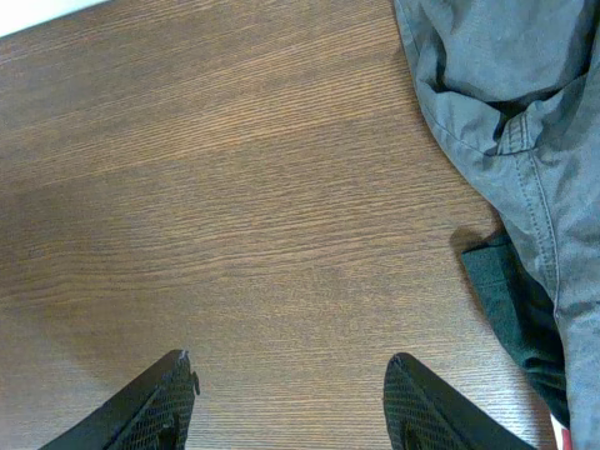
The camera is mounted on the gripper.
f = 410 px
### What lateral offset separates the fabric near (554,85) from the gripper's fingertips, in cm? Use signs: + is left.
-15.6

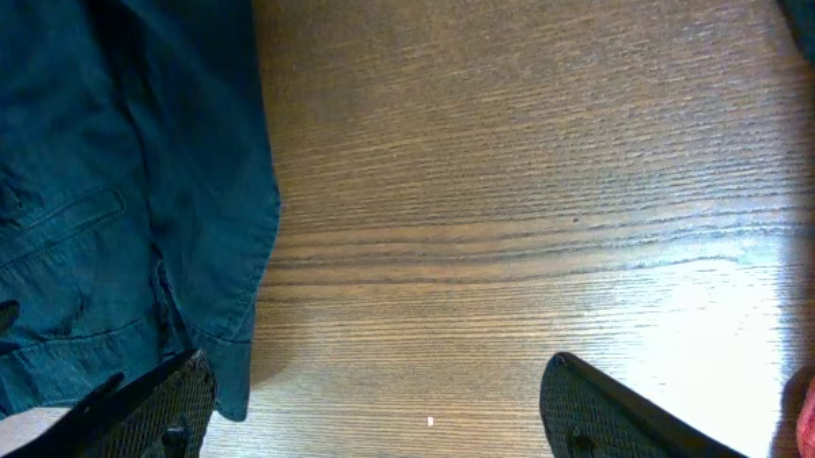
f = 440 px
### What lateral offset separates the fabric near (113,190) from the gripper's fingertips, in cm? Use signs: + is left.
13.2

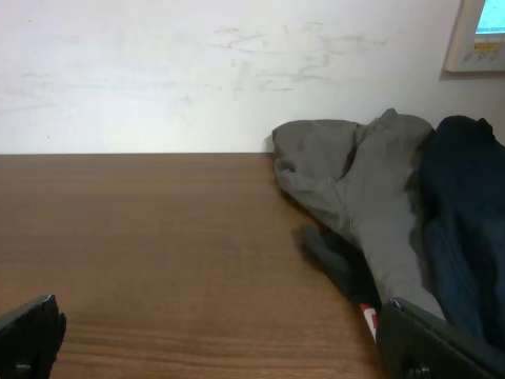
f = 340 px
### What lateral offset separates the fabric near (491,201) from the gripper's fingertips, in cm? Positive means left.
-26.4

